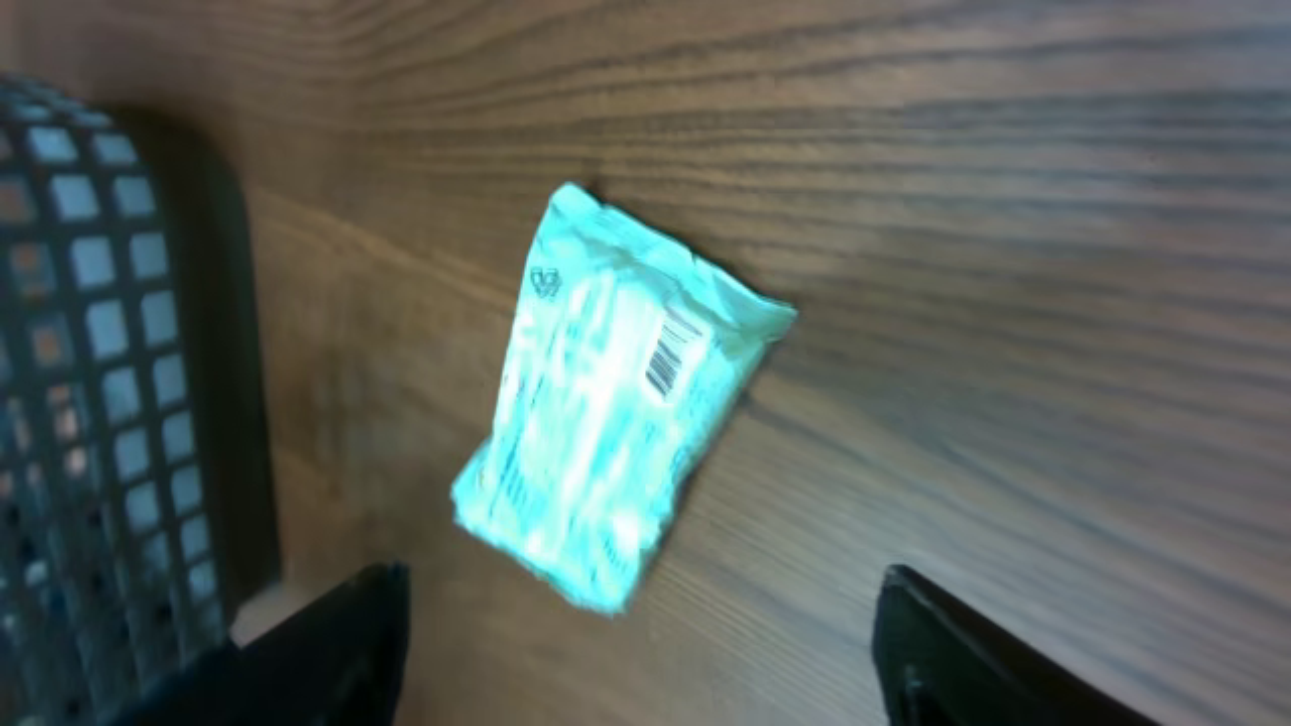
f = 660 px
Does the teal packet stretch wider than 10 centimetres? Nope.
I want to know how far the teal packet is from the camera. In centimetres, please. 18.7 centimetres.
